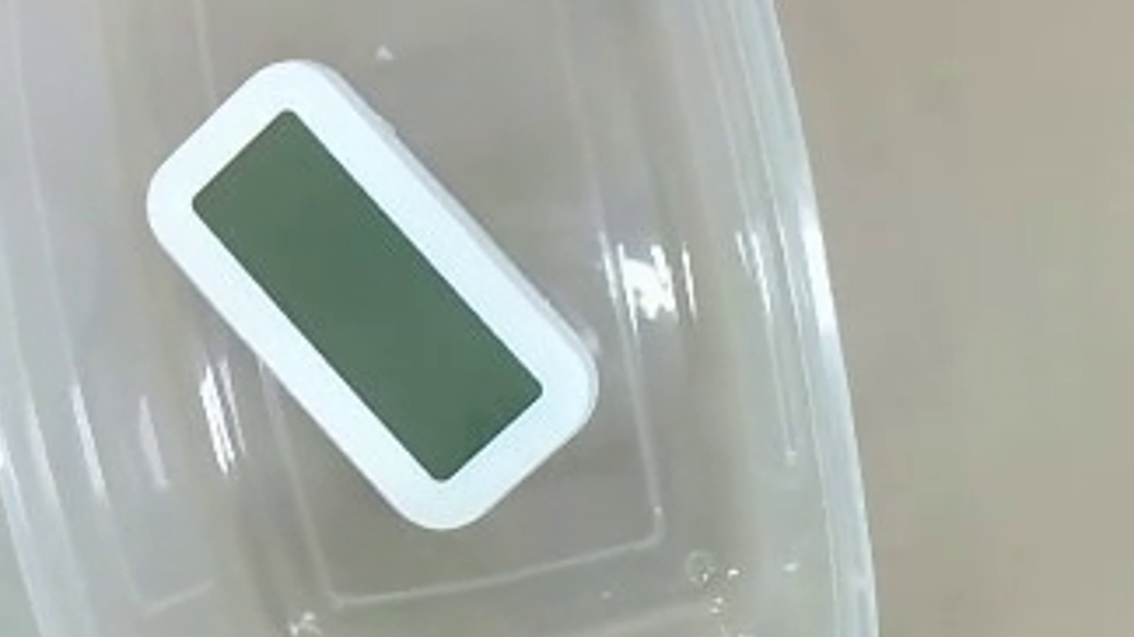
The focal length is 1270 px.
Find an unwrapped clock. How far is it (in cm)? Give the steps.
Position in the image: (376, 309)
Edges: (208, 119), (534, 475)
Size in pixels = √((534 - 208)² + (475 - 119)²) = 483 px
Actual size ≈ 13.8 cm
Distance from the camera = focal length · actual size / size in pixels = 1270 · 13.8 / 483 = 36.3 cm
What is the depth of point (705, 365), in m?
0.400
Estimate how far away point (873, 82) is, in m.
0.390
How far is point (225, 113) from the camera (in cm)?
34.9
